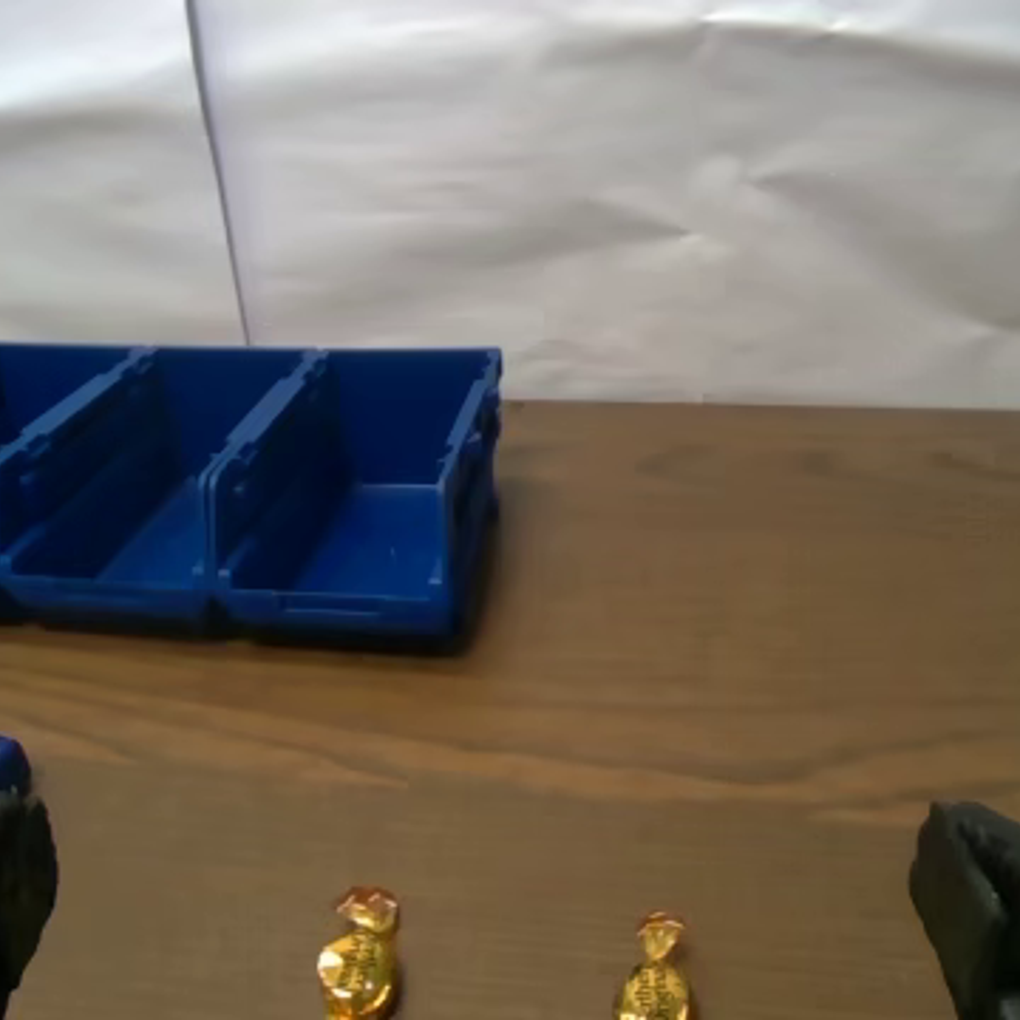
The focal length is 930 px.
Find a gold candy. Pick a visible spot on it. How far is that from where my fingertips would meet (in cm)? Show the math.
Where the fingertips would meet: pixel (496, 804), depth ≈ 9.9 cm
Gold candy: pixel (358, 964), depth ≈ 26.0 cm
Forward = object depth − fingertip depth = 26.0 − 9.9 = 16.1 cm
Right of the fingertips ≈ -3.8 cm
Down from the fingertips ≈ 9.5 cm
Straight-line distance = √(forward² + right² + down²) = √(16.1² + (-3.8)² + 9.5²) = 19.1 cm
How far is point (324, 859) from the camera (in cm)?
30.4
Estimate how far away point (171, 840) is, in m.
0.314
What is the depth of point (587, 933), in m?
0.276
